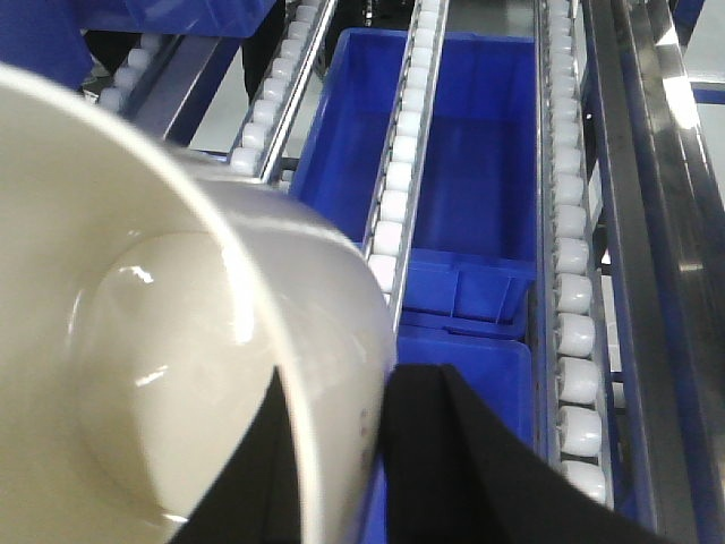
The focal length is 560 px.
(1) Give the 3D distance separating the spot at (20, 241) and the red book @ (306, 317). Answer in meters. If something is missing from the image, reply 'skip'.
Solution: skip
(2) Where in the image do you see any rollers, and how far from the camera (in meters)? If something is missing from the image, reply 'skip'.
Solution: (397, 193), 0.507 metres
